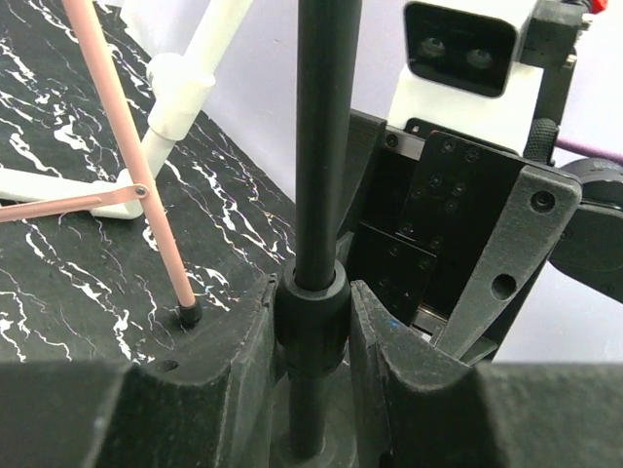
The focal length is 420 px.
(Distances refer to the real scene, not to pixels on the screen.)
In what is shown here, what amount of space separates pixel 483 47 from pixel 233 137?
56.7 centimetres

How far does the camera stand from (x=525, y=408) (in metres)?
0.03

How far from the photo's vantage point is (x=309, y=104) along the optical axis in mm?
86

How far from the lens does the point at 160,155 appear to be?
38.0 centimetres

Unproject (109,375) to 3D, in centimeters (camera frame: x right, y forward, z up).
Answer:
(-1.7, 3.4, -1.2)

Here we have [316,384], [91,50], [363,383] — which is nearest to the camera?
[363,383]

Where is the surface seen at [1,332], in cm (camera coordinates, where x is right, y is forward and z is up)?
(-22.0, 29.8, -7.0)

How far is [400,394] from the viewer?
0.05 metres

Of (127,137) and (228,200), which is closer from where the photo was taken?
(127,137)

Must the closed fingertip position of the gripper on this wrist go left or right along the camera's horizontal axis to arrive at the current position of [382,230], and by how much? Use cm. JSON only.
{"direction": "right", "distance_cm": 3.1}

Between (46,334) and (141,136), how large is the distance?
0.29 metres

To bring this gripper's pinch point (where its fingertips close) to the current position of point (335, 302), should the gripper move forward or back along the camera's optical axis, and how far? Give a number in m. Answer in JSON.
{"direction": "back", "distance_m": 0.030}

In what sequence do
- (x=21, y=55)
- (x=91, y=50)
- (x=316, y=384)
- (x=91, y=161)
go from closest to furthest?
(x=316, y=384) < (x=91, y=50) < (x=91, y=161) < (x=21, y=55)

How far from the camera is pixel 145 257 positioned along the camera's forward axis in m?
0.41

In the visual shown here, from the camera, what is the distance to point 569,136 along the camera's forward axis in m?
0.46

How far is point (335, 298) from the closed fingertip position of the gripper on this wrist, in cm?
3.1

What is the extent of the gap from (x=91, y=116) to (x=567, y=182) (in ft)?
1.70

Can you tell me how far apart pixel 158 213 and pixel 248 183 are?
30.6 centimetres

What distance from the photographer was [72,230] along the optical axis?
0.39 metres

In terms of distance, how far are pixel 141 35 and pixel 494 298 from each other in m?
0.78

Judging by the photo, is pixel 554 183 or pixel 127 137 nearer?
pixel 554 183

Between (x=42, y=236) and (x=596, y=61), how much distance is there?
1.864 ft

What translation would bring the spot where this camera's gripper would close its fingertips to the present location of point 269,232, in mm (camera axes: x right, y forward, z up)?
(-56, 404, 21)

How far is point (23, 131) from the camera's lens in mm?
431

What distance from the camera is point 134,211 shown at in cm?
41.6

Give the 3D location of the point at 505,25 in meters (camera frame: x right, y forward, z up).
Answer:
(0.064, 0.136, 0.068)

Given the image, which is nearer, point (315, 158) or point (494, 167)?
point (315, 158)
